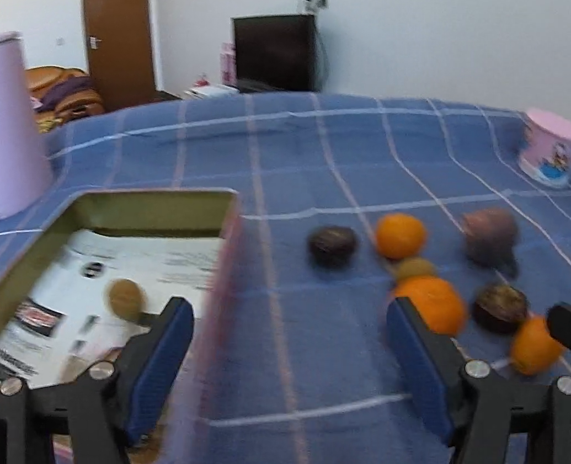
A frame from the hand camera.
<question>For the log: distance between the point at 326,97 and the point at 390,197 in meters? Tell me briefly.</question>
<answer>About 0.187 metres apart.</answer>
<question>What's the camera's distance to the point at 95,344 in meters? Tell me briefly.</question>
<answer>Somewhere near 0.180 metres.</answer>
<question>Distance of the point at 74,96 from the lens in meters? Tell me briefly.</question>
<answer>Roughly 2.602 metres.</answer>
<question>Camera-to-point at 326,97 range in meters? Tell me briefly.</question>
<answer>That's 0.430 metres.</answer>
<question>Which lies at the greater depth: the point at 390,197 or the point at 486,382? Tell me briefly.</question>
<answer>The point at 390,197 is more distant.</answer>
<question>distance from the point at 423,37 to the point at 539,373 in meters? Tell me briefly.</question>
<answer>roughly 1.350 metres</answer>
